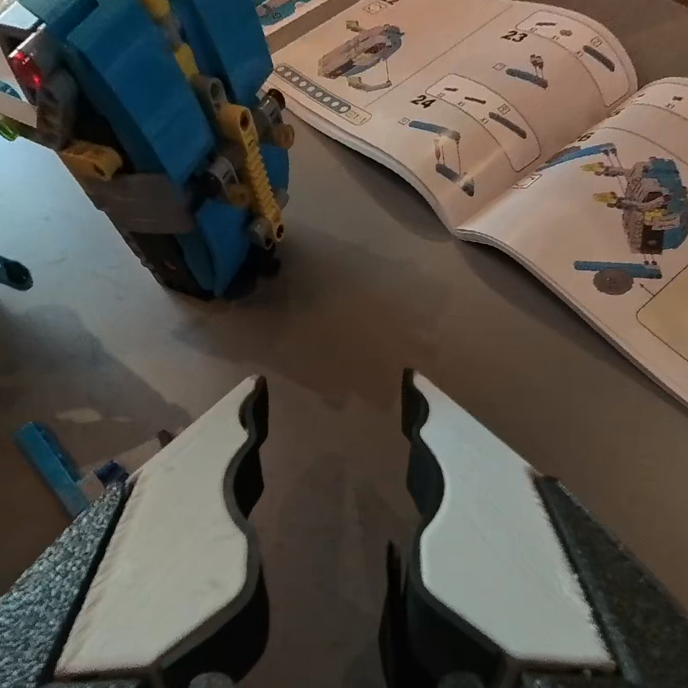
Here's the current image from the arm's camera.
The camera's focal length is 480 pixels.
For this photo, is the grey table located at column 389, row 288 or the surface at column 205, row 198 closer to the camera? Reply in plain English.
The surface at column 205, row 198 is nearer.
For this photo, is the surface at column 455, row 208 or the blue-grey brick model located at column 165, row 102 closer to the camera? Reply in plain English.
The blue-grey brick model located at column 165, row 102 is nearer.
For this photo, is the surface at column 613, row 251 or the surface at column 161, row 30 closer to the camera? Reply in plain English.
The surface at column 161, row 30 is nearer.
